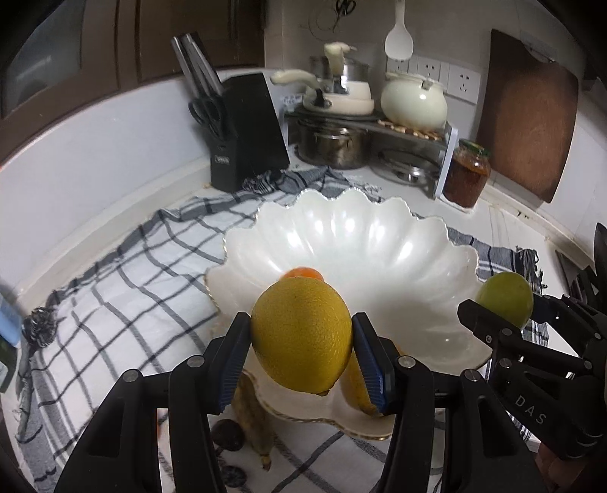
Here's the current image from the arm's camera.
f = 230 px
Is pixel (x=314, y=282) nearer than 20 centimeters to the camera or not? Yep
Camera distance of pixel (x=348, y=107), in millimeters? 427
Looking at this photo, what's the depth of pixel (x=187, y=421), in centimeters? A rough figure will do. 4
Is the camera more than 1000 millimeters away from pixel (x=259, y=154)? Nope
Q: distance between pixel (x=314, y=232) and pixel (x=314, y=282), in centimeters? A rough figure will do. 19
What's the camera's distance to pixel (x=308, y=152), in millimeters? 524
